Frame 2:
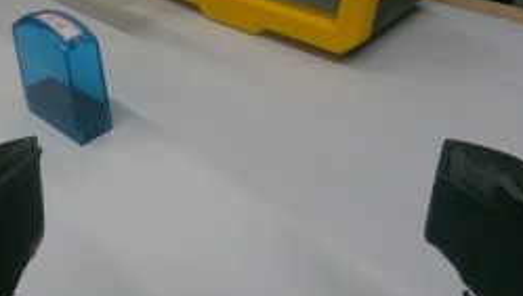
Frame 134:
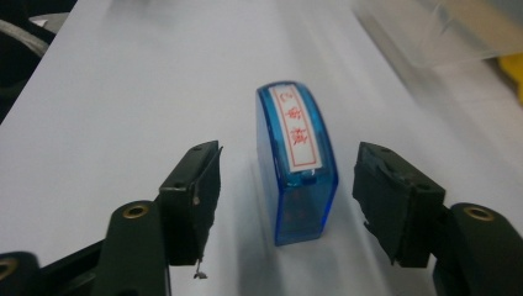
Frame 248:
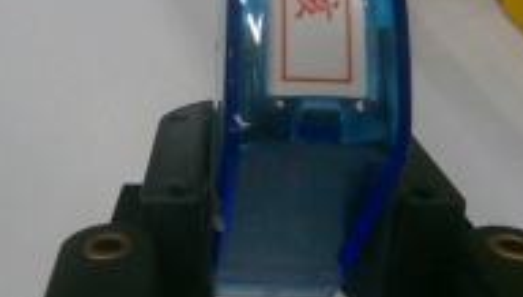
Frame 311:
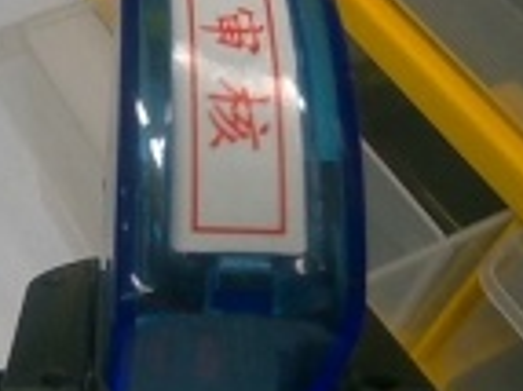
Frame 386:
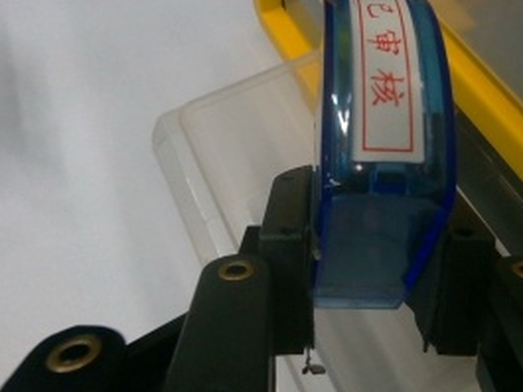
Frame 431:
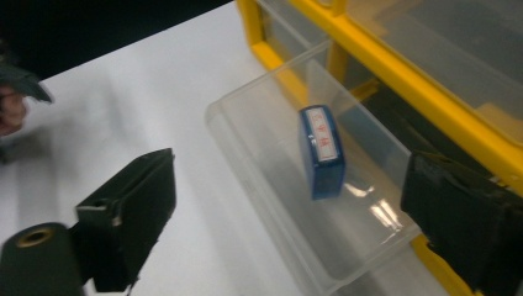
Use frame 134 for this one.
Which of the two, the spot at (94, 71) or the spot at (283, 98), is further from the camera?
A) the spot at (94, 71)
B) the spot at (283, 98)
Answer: A) the spot at (94, 71)
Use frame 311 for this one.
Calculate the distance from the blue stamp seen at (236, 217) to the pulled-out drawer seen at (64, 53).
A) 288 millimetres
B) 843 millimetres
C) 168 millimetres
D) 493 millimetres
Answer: C) 168 millimetres
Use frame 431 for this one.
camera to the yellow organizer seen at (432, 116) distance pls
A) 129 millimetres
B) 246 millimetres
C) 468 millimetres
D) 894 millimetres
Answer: A) 129 millimetres
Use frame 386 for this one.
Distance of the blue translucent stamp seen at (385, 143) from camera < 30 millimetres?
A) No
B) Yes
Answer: A) No
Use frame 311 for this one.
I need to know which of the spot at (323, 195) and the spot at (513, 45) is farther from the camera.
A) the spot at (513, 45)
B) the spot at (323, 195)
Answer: A) the spot at (513, 45)
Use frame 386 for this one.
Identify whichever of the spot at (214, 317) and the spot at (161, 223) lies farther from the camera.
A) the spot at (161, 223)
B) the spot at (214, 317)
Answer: A) the spot at (161, 223)
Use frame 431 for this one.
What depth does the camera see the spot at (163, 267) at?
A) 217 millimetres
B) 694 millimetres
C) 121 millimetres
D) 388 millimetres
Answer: A) 217 millimetres
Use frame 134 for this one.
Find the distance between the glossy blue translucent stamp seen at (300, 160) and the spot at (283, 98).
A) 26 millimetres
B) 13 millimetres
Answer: A) 26 millimetres
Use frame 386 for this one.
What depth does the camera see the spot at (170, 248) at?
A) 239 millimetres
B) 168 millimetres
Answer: A) 239 millimetres
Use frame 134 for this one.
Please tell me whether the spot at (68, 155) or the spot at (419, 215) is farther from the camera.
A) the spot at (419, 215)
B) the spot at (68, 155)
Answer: B) the spot at (68, 155)
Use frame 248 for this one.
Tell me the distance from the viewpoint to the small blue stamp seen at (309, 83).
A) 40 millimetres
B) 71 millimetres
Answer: B) 71 millimetres
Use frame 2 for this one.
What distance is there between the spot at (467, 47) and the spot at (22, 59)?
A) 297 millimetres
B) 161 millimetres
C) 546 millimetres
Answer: A) 297 millimetres
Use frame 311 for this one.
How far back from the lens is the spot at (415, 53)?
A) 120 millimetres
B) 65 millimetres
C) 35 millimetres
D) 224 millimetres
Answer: D) 224 millimetres
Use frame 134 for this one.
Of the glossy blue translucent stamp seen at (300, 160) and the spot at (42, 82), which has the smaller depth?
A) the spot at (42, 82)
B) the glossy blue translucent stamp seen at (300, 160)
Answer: B) the glossy blue translucent stamp seen at (300, 160)
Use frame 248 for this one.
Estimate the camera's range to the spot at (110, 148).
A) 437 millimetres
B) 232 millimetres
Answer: B) 232 millimetres
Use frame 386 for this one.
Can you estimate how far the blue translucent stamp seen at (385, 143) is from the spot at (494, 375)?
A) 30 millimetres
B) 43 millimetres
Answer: B) 43 millimetres
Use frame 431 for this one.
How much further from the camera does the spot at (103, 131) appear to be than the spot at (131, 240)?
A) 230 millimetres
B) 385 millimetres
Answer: A) 230 millimetres
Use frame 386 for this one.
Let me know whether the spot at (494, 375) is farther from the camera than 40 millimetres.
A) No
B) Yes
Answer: B) Yes
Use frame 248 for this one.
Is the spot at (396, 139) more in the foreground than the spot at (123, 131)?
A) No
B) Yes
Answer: B) Yes
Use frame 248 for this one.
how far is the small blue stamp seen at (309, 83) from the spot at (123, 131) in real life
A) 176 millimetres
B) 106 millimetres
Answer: A) 176 millimetres
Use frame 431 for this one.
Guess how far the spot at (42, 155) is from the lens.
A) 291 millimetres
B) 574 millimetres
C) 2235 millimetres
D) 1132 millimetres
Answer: A) 291 millimetres
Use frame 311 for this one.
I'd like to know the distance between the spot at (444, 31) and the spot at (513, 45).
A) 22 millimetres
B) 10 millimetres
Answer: A) 22 millimetres
